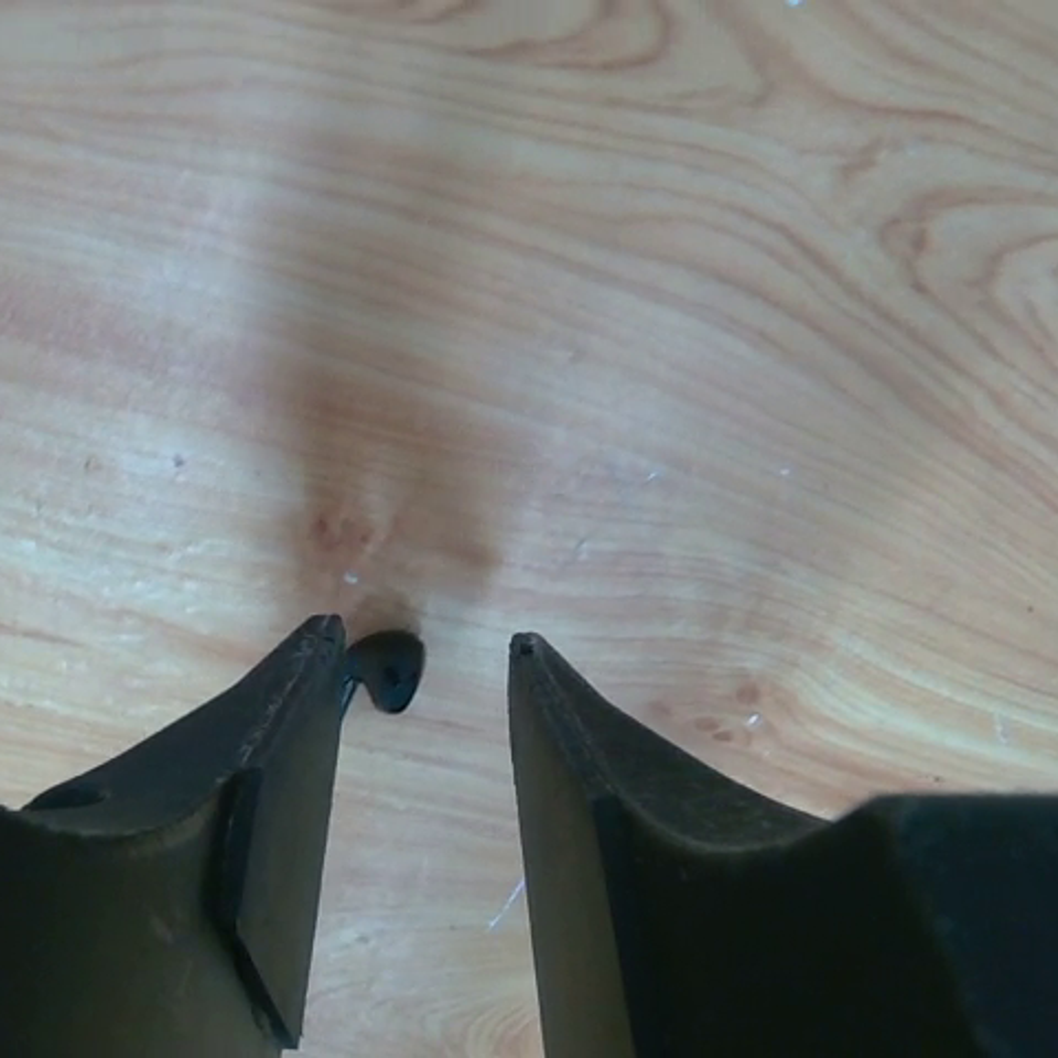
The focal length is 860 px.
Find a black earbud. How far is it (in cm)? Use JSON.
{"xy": [391, 671], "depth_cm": 16.9}
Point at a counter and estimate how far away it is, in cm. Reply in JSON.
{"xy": [699, 265], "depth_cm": 14.5}
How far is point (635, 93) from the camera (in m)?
0.133
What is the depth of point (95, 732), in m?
0.175
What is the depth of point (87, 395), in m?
0.147
